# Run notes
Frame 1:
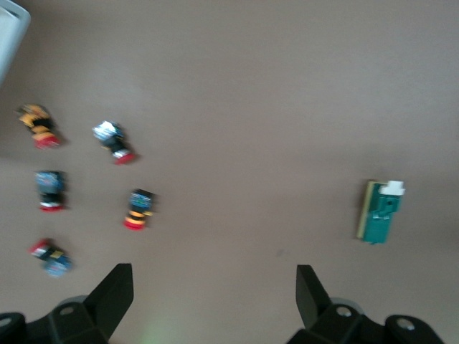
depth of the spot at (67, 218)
about 568 mm

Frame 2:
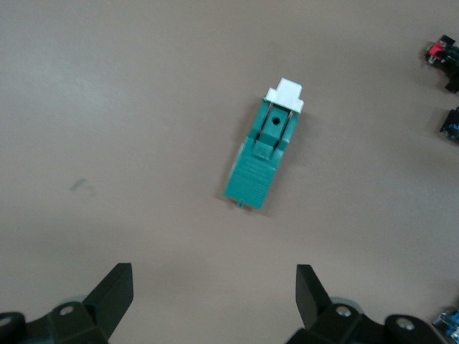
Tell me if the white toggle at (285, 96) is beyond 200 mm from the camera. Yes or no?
yes

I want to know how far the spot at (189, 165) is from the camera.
about 322 mm

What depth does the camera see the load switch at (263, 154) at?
about 293 mm

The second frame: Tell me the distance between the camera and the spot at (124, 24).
about 330 mm

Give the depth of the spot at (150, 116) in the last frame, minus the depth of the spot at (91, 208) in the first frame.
-240 mm

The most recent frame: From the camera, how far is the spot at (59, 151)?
about 316 mm

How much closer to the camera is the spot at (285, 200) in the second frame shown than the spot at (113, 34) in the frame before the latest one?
171 mm

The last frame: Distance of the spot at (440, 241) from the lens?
about 330 mm

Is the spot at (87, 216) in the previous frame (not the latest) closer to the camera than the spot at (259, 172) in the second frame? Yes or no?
no

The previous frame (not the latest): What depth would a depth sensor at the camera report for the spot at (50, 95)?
about 517 mm

